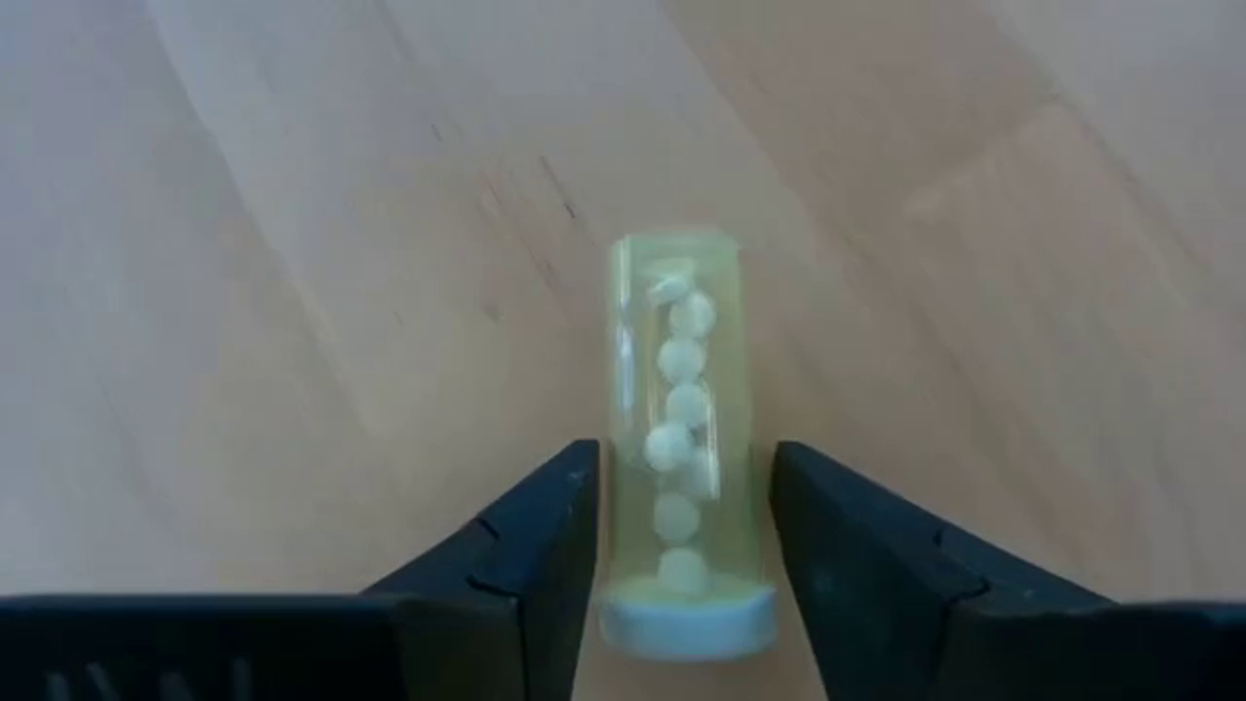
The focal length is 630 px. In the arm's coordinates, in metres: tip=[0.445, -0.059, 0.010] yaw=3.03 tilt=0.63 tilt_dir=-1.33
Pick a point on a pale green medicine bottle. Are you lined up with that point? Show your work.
Pale green medicine bottle: at (678, 390)
Spot straight below the gripper: (686, 467)
Gap right in the picture ≈ 0.000 m
Gap up in the picture ≈ 0.012 m
Picture right, in the arm's axes = (cos(yaw), sin(yaw)) = (cos(3.03), sin(3.03)) = (-0.994, 0.111)
Picture up, in the arm's axes = (-sin(yaw), cos(yaw)) = (-0.111, -0.994)
Move = gap right × picture right + gap up × picture up = 0.000 × (-0.994, 0.111) + 0.012 × (-0.111, -0.994) = (-0.001, -0.012) m
New position = tip + move = (0.445, -0.059) + (-0.001, -0.012) = (0.444, -0.071) m
Distance to move = √((-0.001)² + (-0.012)²) = 0.012 m
Lined up (within 0.02 m)? 0.012 < 0.02, so yes
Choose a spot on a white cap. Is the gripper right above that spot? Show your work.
White cap: at (680, 624)
Spot straight below the gripper: (686, 467)
Gap right in the picture ≈ 0.001 m
Gap up in the picture ≈ -0.023 m
Picture right, in the arm's axes = (cos(yaw), sin(yaw)) = (cos(3.03), sin(3.03)) = (-0.994, 0.111)
Picture up, in the arm's axes = (-sin(yaw), cos(yaw)) = (-0.111, -0.994)
Move = gap right × picture right + gap up × picture up = 0.001 × (-0.994, 0.111) + (-0.023) × (-0.111, -0.994) = (0.002, 0.023) m
New position = tip + move = (0.445, -0.059) + (0.002, 0.023) = (0.447, -0.036) m
Distance to move = √(0.002² + 0.023²) = 0.023 m
Lined up (within 0.02 m)? 0.023 ≥ 0.02, so no
